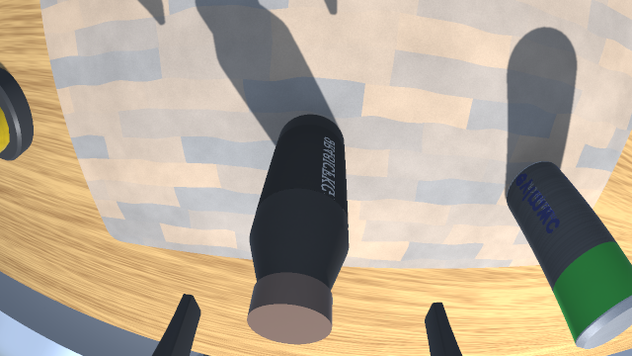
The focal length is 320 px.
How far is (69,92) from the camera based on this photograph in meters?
0.190

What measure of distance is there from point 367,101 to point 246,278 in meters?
0.205

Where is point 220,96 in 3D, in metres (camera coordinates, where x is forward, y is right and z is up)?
(0.192, -0.060, 0.051)

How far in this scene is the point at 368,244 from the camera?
26.0cm

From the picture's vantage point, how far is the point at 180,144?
0.214 metres

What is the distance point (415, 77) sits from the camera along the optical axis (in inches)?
7.05

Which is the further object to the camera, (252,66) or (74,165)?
(74,165)

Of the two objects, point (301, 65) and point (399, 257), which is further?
point (399, 257)

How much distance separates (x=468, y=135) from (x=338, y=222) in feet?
0.414

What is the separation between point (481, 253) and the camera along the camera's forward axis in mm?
264

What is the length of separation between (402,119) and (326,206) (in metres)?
0.095

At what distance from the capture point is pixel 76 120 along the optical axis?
204mm

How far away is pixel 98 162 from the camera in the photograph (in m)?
0.226

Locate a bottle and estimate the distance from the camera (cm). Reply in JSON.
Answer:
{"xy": [300, 233], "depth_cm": 11.7}

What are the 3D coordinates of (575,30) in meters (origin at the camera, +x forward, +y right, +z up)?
(0.146, 0.170, 0.097)

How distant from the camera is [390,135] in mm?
202

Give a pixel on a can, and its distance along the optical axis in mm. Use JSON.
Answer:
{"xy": [574, 253], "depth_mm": 139}

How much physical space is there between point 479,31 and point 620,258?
0.510 ft
